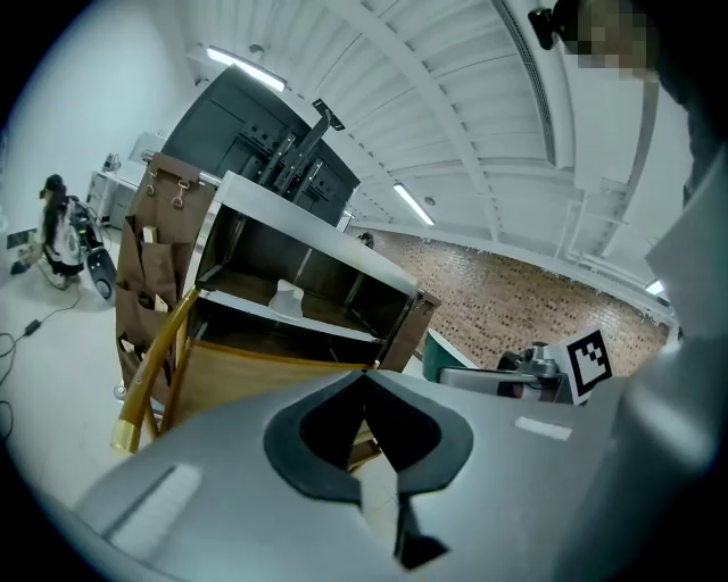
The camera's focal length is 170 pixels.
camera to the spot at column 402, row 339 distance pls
Approximately 85cm.

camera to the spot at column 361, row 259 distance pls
Approximately 55cm.

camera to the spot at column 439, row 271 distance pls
Approximately 374cm.

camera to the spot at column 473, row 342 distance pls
Approximately 280cm.

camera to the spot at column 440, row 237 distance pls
Approximately 392cm.

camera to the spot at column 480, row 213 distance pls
Approximately 277cm.

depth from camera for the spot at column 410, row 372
It's 262cm away.

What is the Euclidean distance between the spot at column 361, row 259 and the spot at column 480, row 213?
Looks like 343cm.

